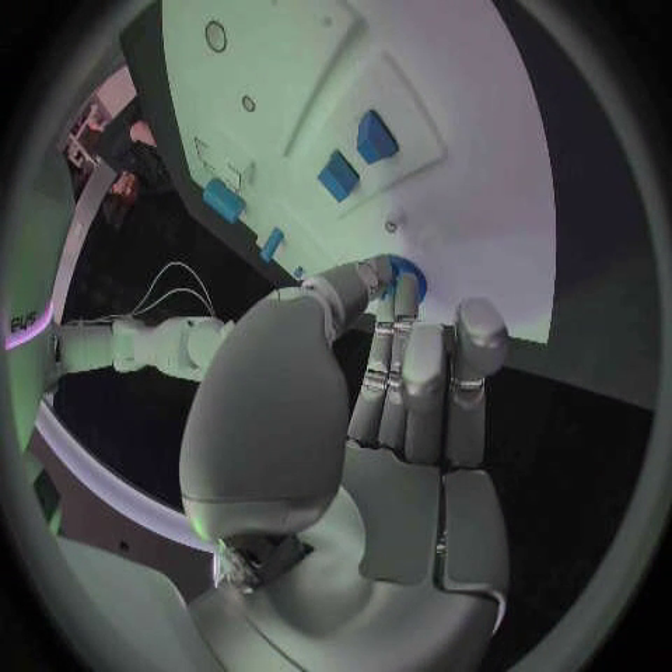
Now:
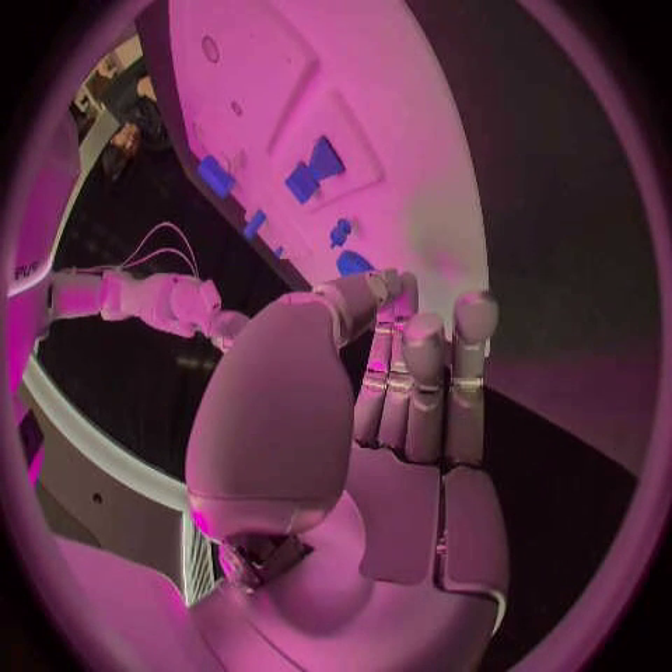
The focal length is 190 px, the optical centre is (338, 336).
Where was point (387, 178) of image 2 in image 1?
[448, 156]
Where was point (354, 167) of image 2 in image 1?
[410, 144]
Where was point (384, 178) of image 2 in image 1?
[446, 155]
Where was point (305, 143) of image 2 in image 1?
[343, 126]
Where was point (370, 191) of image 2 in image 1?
[425, 175]
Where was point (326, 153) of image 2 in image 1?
[377, 128]
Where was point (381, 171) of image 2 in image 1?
[443, 147]
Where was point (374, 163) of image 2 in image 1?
[436, 137]
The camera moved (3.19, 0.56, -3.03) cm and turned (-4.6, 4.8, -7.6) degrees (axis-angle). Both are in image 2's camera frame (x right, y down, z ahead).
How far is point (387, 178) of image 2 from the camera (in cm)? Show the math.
Same point in image 1: (448, 156)
Lens distortion: too large to triangulate
Depth by eye ≈ 10.2 cm
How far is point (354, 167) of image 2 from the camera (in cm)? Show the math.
Same point in image 1: (410, 144)
Lens distortion: too large to triangulate
Depth by eye ≈ 10.2 cm
